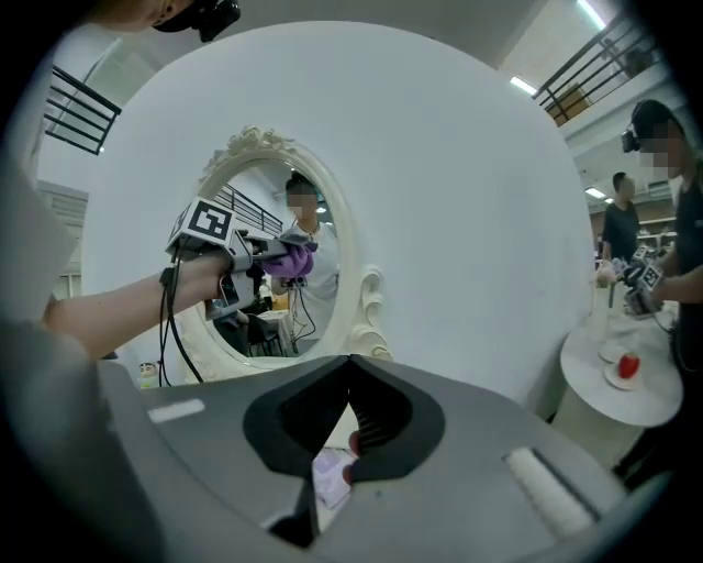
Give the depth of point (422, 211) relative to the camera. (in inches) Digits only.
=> 14.1
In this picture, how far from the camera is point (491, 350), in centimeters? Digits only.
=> 39.5
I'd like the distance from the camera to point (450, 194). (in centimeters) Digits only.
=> 35.9
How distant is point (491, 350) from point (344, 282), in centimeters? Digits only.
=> 49.2
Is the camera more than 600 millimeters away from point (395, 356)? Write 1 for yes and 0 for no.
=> 0
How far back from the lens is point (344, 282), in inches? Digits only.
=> 13.8
